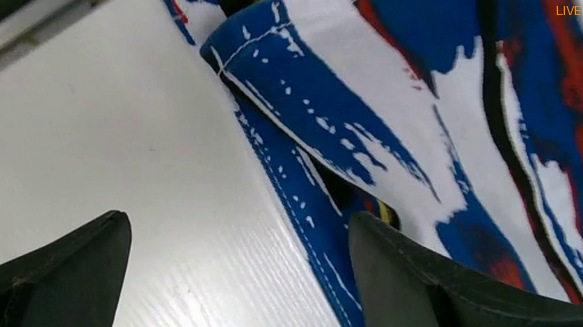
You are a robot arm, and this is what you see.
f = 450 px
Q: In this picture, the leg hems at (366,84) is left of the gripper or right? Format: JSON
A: {"estimate": "right"}
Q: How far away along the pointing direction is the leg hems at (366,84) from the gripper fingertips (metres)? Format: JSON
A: {"estimate_m": 0.067}
